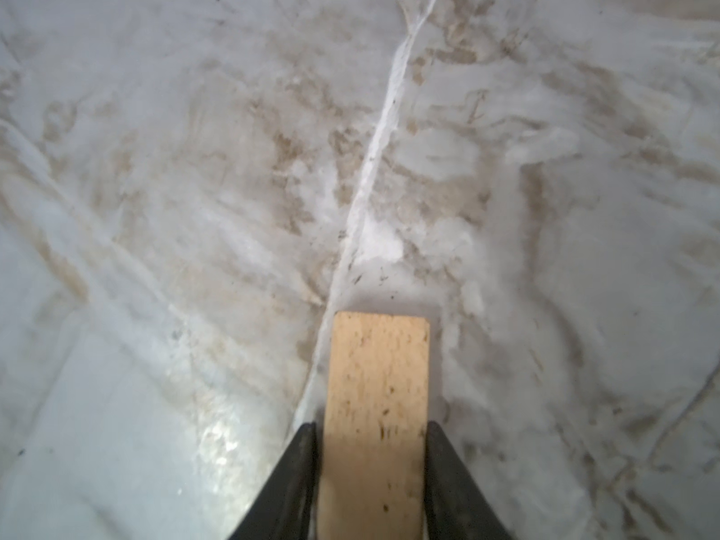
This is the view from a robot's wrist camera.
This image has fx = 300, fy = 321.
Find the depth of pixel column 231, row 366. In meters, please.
0.104 m.
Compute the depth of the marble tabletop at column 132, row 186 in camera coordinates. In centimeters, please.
11.5 cm.
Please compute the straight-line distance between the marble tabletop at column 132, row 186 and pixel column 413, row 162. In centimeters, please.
10.5 cm.
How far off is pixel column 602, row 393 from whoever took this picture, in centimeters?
9.9 cm.
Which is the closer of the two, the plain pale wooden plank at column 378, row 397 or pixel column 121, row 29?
The plain pale wooden plank at column 378, row 397.
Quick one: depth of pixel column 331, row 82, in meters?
0.120 m.
